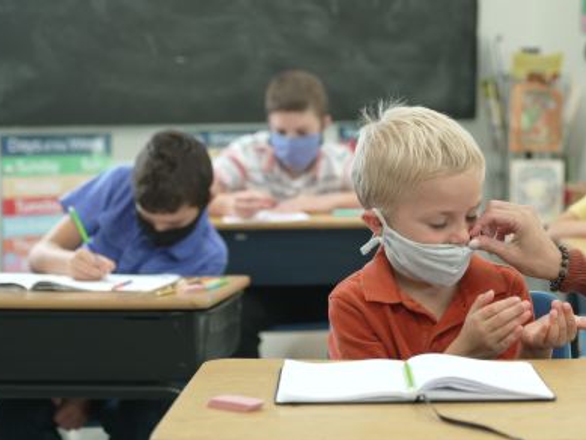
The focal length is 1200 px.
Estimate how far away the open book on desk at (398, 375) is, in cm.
160.7
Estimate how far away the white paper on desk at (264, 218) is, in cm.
405.5
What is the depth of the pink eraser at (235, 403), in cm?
152.8
